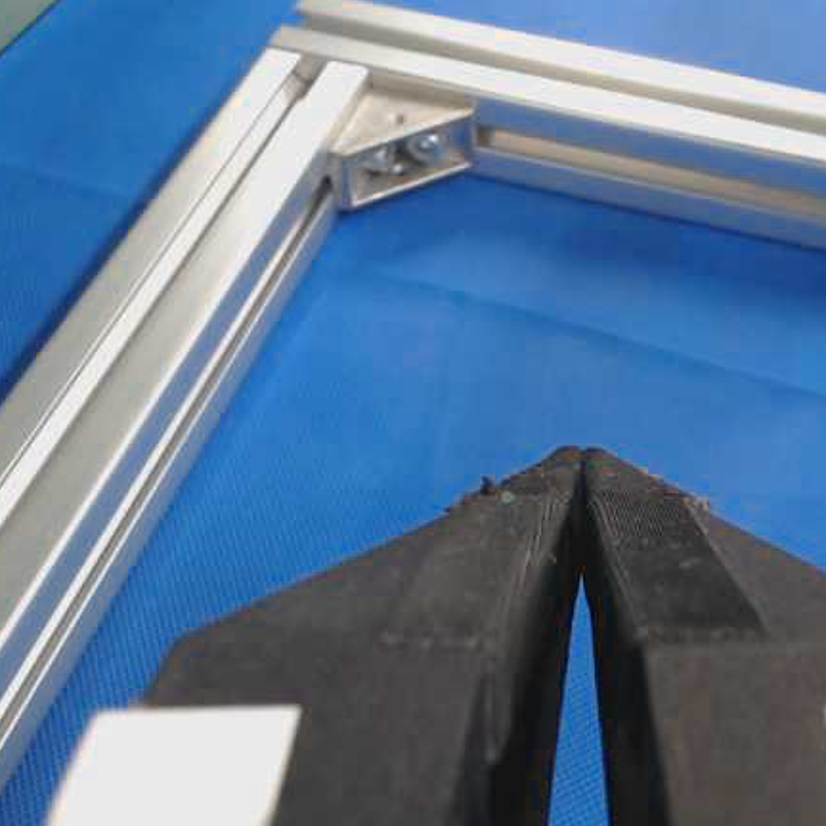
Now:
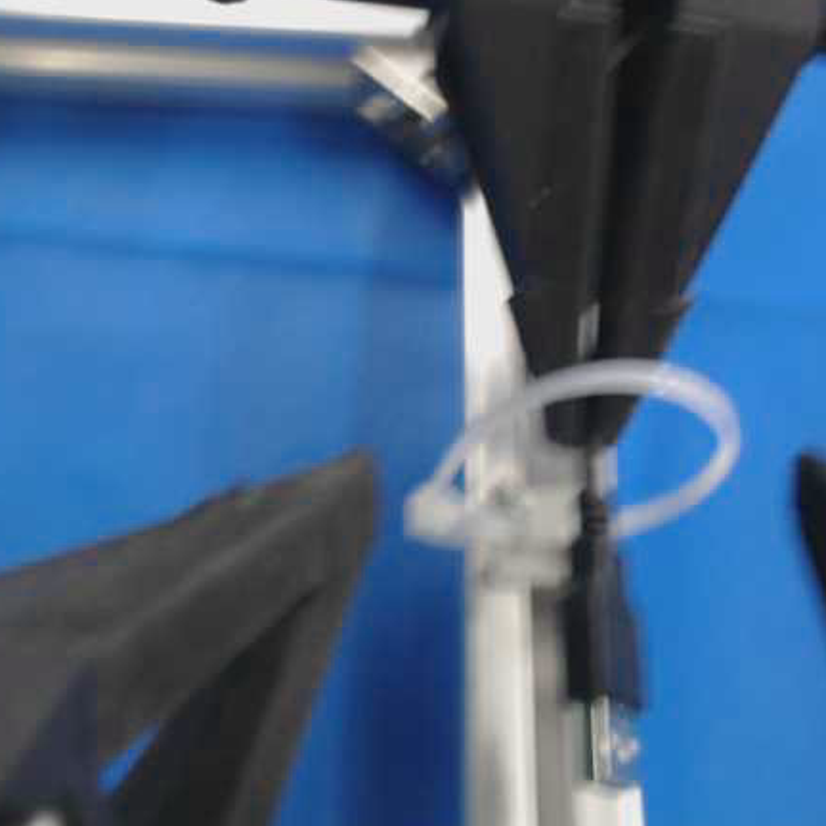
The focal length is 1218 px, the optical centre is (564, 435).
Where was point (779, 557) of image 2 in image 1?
out of view
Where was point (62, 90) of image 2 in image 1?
[824, 244]
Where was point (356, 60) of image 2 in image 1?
out of view
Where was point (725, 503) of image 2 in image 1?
out of view
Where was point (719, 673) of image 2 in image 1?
out of view
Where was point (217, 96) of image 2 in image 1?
out of view
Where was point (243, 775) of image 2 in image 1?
on the gripper
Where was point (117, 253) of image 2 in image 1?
out of view
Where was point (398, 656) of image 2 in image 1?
out of view
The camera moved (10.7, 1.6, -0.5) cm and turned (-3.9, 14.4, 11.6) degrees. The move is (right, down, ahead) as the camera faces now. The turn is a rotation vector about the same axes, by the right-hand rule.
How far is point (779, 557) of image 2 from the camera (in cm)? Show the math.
Match in image 1: out of view, so can't triangulate
Depth by eye: about 27.0 cm
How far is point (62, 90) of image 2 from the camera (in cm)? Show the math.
Match in image 1: (824, 244)
Lens distortion: small
With the camera's turn undone = (824, 244) rotated by (3.9, -14.4, -11.6) degrees = (466, 145)
Parallax in x = 466 - 62 = 404 px
Pixels from centre = 466 - 564 = -98 px
Depth = (focal length * move right - pixels from centre * move ahead) / parallax = (1218 * 10.7 - (-98) * (-0.5)) / 404 = (13032.6 - 49) / 404 = 12983.6 / 404 = 32.1 cm
